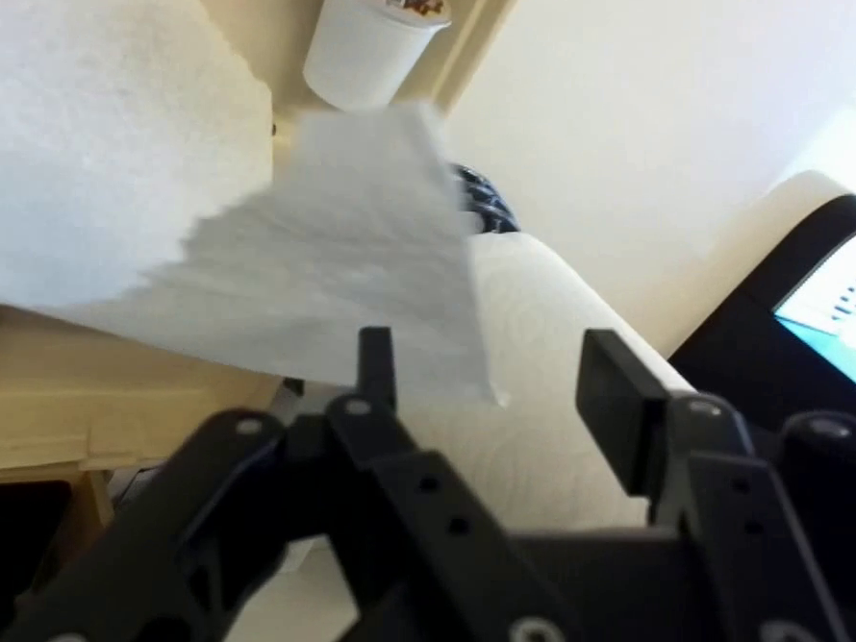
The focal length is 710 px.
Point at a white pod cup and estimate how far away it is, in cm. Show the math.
Pixel: (367, 50)
Opposite edges: (317, 22), (426, 47)
Apparent size = √((426 − 317)² + (47 − 22)²) = 112 px
Physical size ≈ 4.2 cm
Distance = focal length × physical size / apparent size = 710 × 4.2 / 112 = 26.6 cm
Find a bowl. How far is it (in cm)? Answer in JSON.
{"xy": [490, 8], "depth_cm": 27.0}
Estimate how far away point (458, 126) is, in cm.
36.5
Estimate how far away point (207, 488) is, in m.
0.10
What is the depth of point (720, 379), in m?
0.66
